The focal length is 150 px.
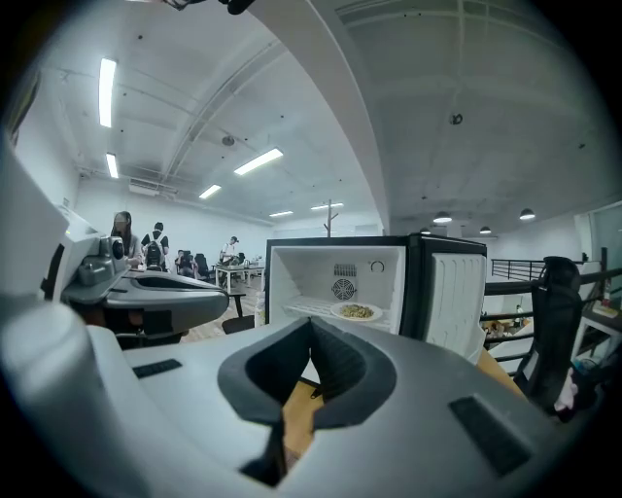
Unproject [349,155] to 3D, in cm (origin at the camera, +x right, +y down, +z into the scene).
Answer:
(89.7, -214.7, 306.6)

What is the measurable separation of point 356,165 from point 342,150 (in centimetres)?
68.3

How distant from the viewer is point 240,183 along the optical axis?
420.1 centimetres

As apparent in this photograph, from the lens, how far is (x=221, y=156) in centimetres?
292.0

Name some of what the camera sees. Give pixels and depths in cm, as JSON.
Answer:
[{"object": "plate", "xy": [355, 312], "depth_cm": 38.7}]

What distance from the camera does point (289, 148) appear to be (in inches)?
114.09

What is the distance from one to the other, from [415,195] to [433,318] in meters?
4.629

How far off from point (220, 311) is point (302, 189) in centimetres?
499.7

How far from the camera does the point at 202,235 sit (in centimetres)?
477.4

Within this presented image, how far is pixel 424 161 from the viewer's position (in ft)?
7.826

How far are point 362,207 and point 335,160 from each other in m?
2.403

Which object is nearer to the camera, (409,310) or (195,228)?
(409,310)

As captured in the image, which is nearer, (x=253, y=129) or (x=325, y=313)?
(x=325, y=313)

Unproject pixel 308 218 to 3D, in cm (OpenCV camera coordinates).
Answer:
(-10.2, -111.4, 572.4)

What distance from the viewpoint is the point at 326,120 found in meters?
2.153

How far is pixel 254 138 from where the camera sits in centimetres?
253.9

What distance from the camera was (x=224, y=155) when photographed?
9.532 ft

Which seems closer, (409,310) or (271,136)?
(409,310)
